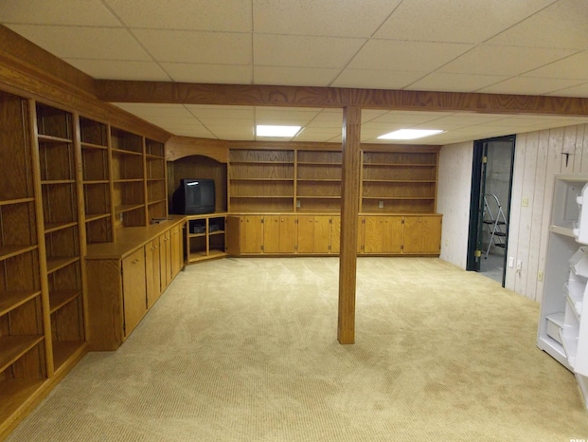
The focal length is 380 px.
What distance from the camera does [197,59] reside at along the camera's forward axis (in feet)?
7.79

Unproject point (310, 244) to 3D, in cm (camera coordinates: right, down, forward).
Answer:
(29, 42, 690)

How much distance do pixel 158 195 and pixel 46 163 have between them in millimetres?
2825

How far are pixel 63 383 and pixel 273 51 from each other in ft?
8.74

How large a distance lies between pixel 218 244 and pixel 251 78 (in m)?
4.77

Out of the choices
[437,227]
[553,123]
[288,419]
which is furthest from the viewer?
[437,227]

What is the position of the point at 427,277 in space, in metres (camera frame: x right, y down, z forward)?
(2.01, 0.85, 5.69)

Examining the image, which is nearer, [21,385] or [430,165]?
[21,385]

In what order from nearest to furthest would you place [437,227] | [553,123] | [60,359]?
1. [60,359]
2. [553,123]
3. [437,227]

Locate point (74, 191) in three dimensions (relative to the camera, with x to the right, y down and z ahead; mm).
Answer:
(-1771, -240, 3067)

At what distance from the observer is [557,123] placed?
13.4 feet

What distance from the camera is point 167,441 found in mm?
2120

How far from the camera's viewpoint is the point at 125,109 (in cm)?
374

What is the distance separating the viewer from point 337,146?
273 inches

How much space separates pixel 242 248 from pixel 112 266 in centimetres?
364

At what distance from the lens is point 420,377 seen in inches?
111

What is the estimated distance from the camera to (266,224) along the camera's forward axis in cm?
679

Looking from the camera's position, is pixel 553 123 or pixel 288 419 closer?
pixel 288 419

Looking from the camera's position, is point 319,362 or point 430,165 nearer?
point 319,362

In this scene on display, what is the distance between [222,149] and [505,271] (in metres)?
4.91

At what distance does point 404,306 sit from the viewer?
14.4 feet

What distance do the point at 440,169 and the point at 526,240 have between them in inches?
102

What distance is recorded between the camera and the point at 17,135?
237 cm
